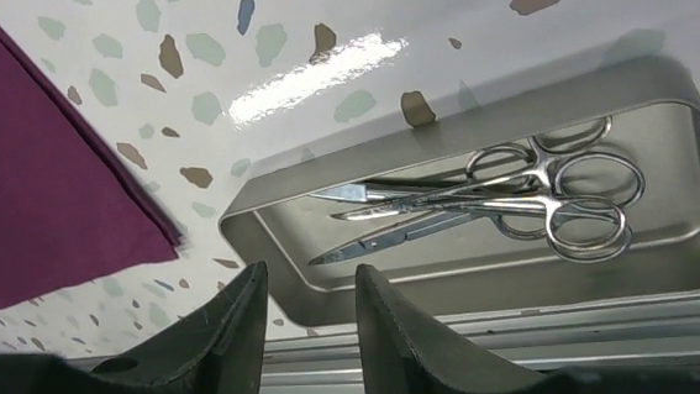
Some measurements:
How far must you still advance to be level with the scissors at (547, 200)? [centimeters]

5.4 cm more.

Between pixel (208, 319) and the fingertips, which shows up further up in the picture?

In the picture, the fingertips appear further up.

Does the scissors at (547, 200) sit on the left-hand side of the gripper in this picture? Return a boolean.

false

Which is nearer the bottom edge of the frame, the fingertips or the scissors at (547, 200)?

The fingertips are nearer the bottom of the frame than the scissors at (547, 200).

